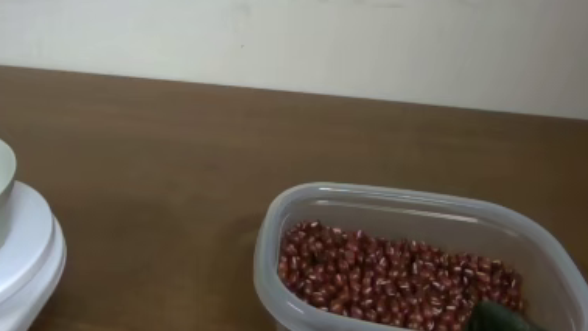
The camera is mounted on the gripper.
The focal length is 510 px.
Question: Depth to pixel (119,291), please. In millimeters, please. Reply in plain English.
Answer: It's about 323 mm away.

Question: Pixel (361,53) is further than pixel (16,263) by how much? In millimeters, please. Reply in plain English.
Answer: My estimate is 322 mm.

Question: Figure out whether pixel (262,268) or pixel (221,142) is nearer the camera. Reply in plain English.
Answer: Pretty sure it's pixel (262,268).

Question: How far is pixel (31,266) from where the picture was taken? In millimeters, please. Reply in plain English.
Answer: It's roughly 283 mm from the lens.

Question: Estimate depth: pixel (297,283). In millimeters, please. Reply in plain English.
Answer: About 273 mm from the camera.

